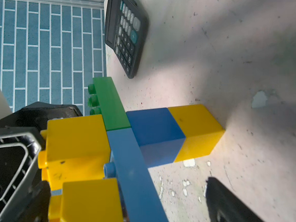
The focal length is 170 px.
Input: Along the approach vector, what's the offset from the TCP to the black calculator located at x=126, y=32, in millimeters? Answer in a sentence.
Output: In the pointing direction, the distance still to close between the jaws and the black calculator located at x=126, y=32 is 281 millimeters.
